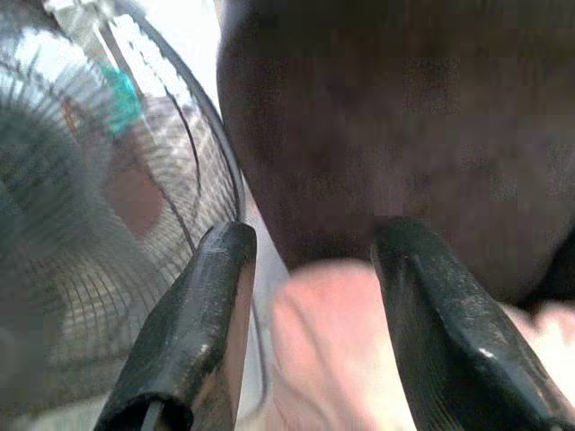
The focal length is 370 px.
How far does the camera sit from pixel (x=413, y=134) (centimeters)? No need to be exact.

18 cm

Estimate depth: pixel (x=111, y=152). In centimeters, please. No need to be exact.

22 cm

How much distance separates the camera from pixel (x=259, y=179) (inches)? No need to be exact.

8 in

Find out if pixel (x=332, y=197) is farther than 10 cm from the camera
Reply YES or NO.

YES

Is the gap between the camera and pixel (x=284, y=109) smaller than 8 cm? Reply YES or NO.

NO

